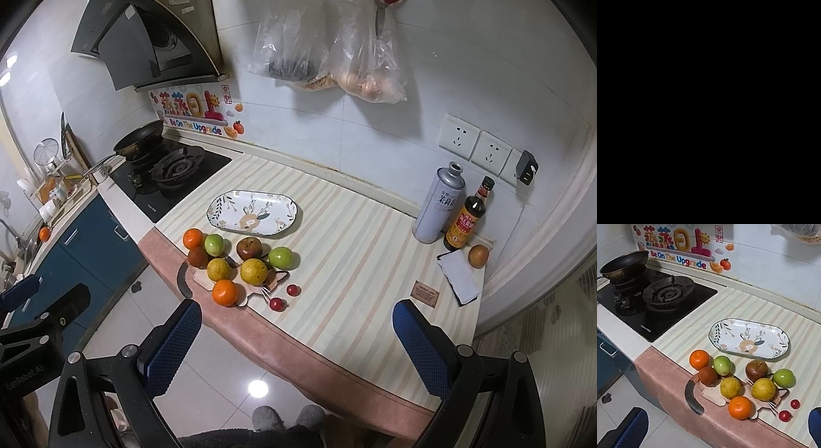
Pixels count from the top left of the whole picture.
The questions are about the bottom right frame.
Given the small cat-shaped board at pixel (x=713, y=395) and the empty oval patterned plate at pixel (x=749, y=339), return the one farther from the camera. the empty oval patterned plate
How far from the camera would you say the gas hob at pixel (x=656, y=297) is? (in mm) about 847 mm
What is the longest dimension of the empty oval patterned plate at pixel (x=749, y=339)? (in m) about 0.283 m
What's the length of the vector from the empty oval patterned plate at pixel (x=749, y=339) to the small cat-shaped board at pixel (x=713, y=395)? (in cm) about 24.3 cm
